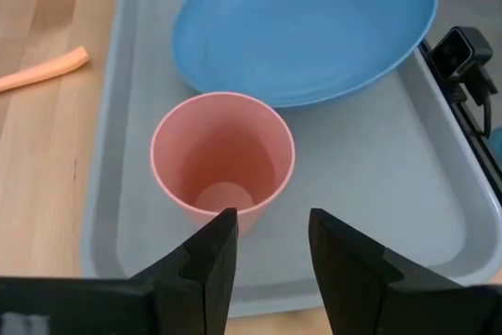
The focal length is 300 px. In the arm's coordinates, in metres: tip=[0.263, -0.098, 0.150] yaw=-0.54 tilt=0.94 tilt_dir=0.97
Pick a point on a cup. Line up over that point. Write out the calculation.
Cup: pixel (222, 149)
Where the gripper would land: (243, 299)
Error right in the picture ~ -0.021 m
Error up in the picture ~ 0.101 m
Picture right, in the arm's axes = (cos(yaw), sin(yaw)) = (cos(-0.54), sin(-0.54)) = (0.858, -0.514)
Picture up, in the arm's axes = (-sin(yaw), cos(yaw)) = (0.514, 0.858)
Move = error right * picture right + error up * picture up = -0.021 * (0.858, -0.514) + 0.101 * (0.514, 0.858) = (0.034, 0.097) m
New position = tip + move = (0.263, -0.098) + (0.034, 0.097) = (0.297, -0.001) m
Distance to move = sqrt(0.034**2 + 0.097**2) = 0.103 m
Lined up already (within 0.02 m)? 0.103 >= 0.02, so no
